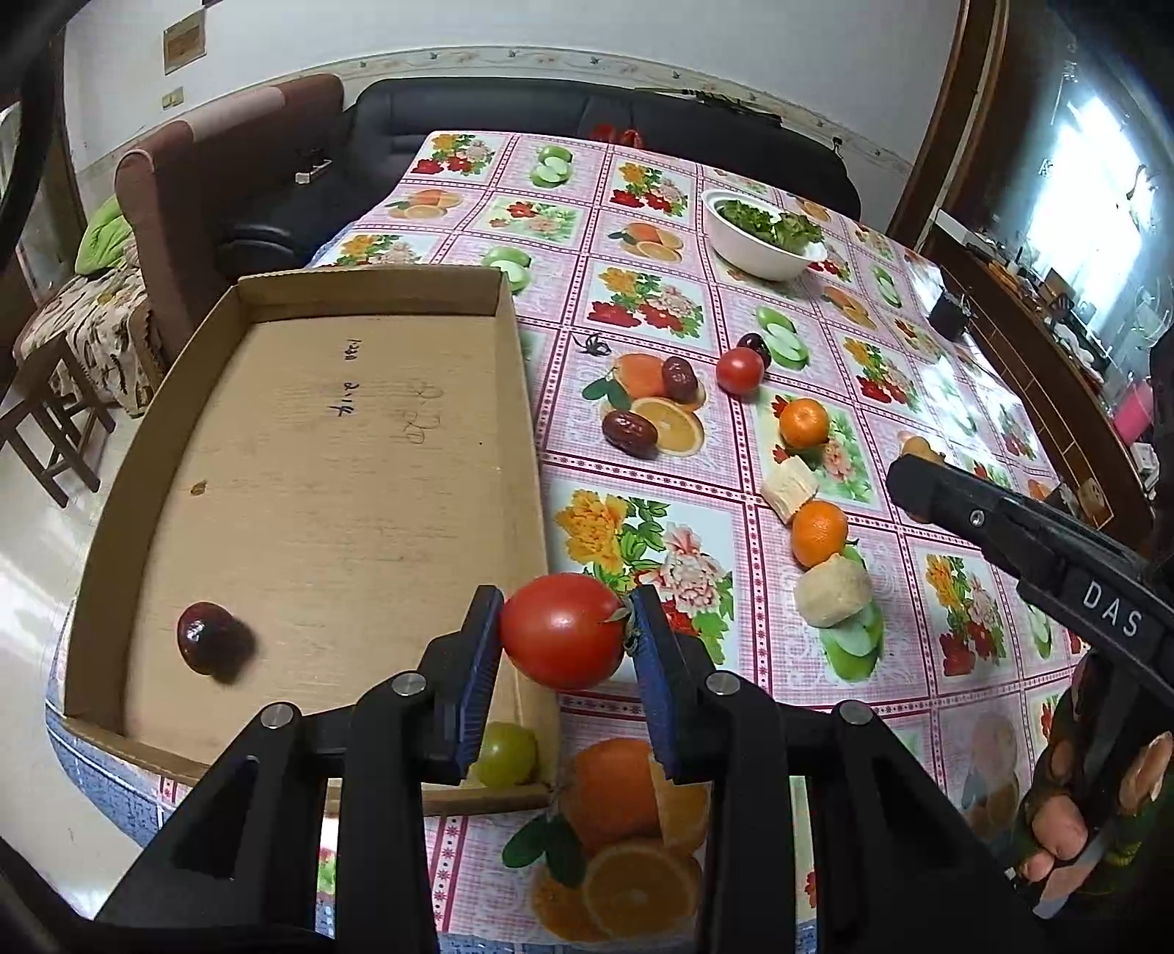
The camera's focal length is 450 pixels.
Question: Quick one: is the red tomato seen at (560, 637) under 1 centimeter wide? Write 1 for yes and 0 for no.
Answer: 0

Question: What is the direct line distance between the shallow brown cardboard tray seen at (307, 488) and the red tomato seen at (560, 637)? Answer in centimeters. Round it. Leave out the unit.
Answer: 16

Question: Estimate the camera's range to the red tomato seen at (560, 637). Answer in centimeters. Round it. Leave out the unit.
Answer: 10

